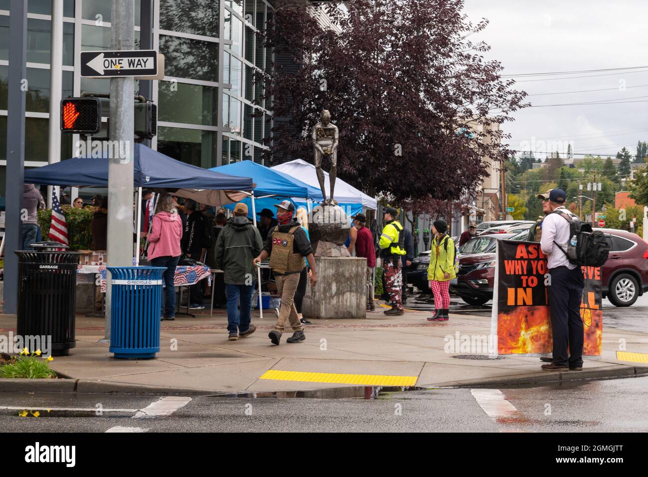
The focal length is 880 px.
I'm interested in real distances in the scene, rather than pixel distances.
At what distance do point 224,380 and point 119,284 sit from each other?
1882mm

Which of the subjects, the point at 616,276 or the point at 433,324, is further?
the point at 616,276

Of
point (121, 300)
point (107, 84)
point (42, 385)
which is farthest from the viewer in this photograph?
point (107, 84)

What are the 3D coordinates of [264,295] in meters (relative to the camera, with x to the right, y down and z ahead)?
(-1.14, 1.08, 16.78)

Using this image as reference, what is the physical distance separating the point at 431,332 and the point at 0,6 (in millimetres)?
11945

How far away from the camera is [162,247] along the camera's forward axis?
562 inches

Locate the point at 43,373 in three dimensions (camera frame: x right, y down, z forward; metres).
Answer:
(-2.76, 1.32, 8.63)

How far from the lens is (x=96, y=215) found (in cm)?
1469

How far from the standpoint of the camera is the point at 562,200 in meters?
10.1

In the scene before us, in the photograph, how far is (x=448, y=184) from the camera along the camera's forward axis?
23.5 meters

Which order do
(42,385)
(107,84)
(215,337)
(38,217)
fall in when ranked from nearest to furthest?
(42,385) < (215,337) < (38,217) < (107,84)

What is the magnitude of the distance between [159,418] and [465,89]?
18.4m

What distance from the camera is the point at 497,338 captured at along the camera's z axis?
33.3ft

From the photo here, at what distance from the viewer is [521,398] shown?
839cm

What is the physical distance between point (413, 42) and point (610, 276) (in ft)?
25.1

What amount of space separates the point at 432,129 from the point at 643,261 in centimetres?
618

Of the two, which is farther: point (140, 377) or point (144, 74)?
point (144, 74)

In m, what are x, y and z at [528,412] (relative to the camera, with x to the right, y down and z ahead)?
(1.75, 1.49, 7.54)

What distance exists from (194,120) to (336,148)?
5.71 metres

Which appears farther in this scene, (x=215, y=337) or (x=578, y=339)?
(x=215, y=337)

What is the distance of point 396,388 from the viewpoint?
8.91m

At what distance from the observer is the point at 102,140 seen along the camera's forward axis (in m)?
11.3

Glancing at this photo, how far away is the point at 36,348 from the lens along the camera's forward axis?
9914 millimetres
